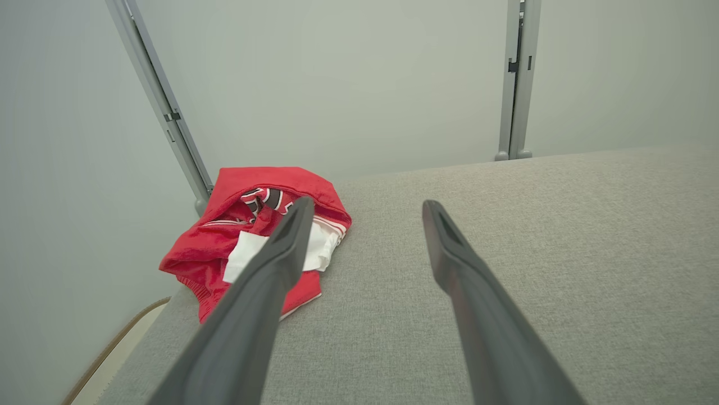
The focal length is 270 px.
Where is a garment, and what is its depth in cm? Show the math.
Location: (255, 192)
Edges: (167, 272), (324, 179)
Size in the image = √((324 - 167)² + (272 - 179)²) = 182 px
Physical size ≈ 19.7 cm
Depth = focal length × physical size / size in the image = 270 × 19.7 / 182 = 29.2 cm
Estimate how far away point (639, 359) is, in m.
0.183
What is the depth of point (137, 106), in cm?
65.7
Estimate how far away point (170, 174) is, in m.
0.742
